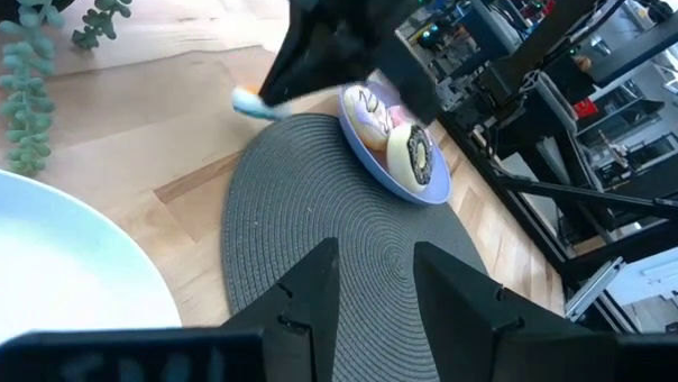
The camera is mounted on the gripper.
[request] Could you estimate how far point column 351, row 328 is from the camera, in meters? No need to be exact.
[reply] about 0.30 m
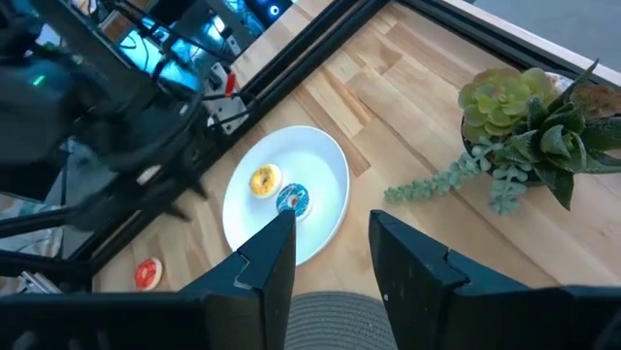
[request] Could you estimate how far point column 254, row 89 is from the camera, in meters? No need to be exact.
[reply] about 0.52 m
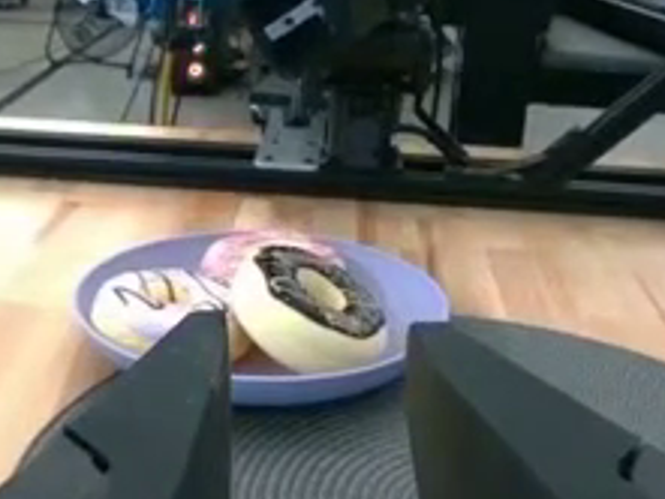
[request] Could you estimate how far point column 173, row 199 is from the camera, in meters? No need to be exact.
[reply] about 0.71 m
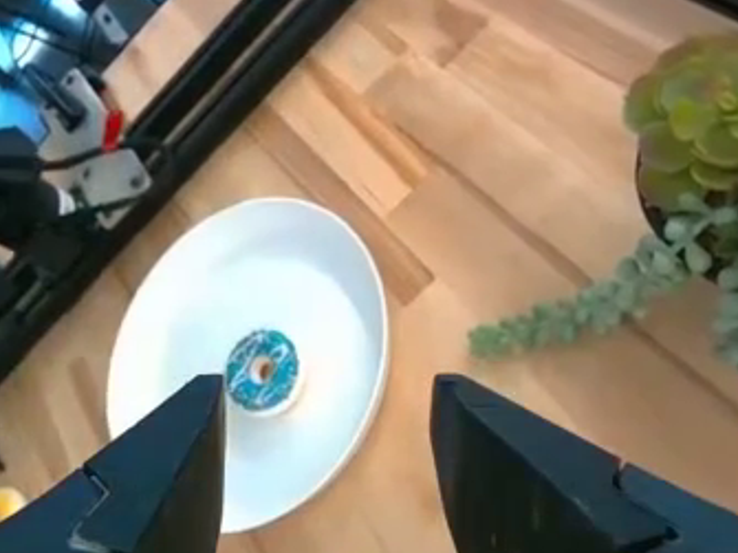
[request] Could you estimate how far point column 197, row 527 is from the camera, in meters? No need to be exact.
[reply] about 0.08 m
